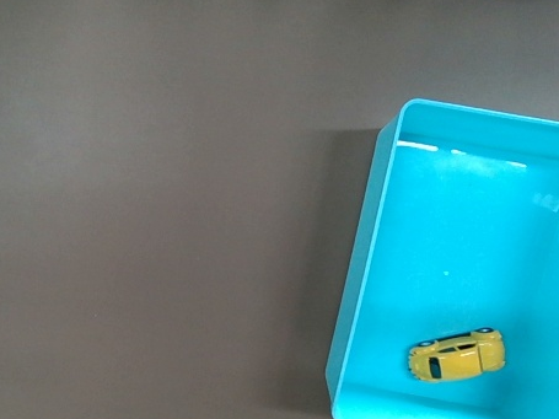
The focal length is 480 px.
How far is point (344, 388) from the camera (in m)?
0.565
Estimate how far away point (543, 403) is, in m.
0.515
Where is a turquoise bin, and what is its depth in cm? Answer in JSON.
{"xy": [479, 236], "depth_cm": 54.4}
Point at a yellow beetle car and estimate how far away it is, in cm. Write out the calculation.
Location: (460, 356)
Edge pixels: (409, 368), (504, 346)
Span in the image = √((504 - 409)² + (368 - 346)²) = 98 px
True span ≈ 10.5 cm
Depth = focal length × true span / span in the image = 480 × 10.5 / 98 = 51.4 cm
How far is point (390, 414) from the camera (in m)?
0.512
